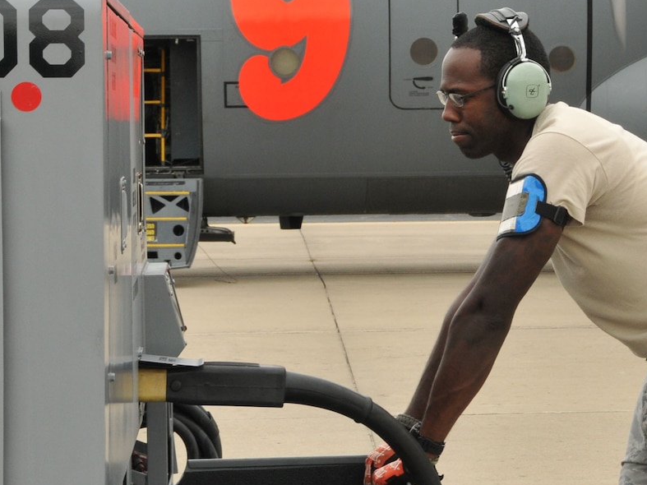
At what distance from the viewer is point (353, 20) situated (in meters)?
13.9

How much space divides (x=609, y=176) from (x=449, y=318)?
1.53 ft

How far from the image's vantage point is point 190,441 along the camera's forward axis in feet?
15.8

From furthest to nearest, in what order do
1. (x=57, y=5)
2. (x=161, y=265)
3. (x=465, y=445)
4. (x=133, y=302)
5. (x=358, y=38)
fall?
(x=358, y=38) → (x=465, y=445) → (x=161, y=265) → (x=133, y=302) → (x=57, y=5)

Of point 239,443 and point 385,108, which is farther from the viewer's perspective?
point 385,108

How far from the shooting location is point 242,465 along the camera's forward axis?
3.64m

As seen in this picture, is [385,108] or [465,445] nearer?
[465,445]

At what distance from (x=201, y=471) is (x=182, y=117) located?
10806mm

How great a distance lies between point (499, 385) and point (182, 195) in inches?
219

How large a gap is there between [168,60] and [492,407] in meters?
7.12

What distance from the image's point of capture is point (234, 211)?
1474 cm

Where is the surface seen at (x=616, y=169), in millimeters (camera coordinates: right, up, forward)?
(640, 157, 3318)

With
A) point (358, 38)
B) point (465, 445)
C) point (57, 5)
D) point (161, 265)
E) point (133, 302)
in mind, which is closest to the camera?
point (57, 5)

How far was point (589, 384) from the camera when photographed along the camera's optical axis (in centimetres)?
861

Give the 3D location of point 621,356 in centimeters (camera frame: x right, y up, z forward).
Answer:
(186, -72, 951)

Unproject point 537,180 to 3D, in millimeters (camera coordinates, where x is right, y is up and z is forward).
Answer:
(454, 131, 3251)

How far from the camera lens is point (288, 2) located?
13.9m

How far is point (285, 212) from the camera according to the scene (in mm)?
14651

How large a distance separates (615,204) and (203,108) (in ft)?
35.8

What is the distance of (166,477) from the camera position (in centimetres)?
349

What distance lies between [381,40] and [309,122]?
0.99 meters

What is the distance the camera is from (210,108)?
14.0 metres

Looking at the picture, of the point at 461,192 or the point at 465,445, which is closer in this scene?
the point at 465,445
